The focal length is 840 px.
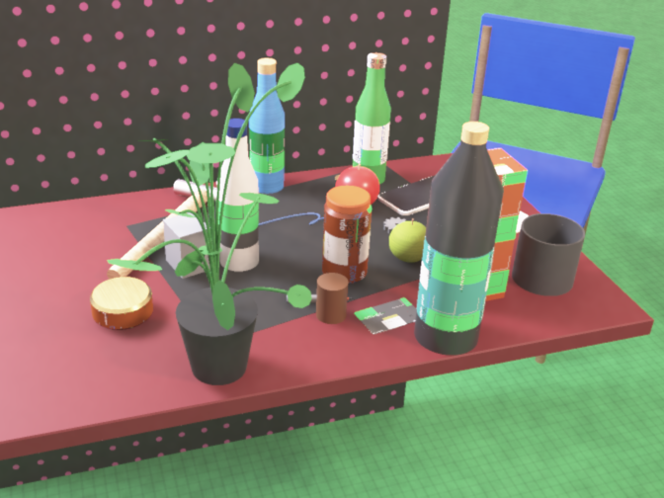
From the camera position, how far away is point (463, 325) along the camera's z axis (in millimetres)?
1107

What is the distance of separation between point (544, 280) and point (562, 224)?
0.099 meters

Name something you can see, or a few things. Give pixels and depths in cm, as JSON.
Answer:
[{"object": "cylinder", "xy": [331, 298], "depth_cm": 115.3}, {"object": "bottle", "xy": [239, 206], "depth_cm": 121.6}, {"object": "jar", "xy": [347, 232], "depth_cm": 120.5}, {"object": "can", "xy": [122, 303], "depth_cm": 113.9}]

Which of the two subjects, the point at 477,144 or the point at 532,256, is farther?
the point at 532,256

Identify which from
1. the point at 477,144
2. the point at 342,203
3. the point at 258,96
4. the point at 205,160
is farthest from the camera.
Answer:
the point at 258,96

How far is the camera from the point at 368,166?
150.3cm

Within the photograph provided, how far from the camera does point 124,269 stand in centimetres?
123.5

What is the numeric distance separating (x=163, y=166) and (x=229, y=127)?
548 millimetres

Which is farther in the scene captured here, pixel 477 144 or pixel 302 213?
pixel 302 213

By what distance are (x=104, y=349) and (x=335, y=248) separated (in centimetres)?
35.4

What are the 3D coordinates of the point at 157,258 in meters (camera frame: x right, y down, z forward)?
(-0.270, 0.015, 1.298)

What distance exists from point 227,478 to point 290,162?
0.808 m

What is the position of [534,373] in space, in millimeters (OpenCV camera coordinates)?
(574, 355, 2425)

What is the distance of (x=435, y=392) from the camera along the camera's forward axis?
234.0 centimetres

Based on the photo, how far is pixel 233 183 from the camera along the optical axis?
3.939 feet

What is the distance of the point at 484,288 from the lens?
1094 millimetres

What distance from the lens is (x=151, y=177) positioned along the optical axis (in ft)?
5.525

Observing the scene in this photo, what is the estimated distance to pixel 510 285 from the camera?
4.190ft
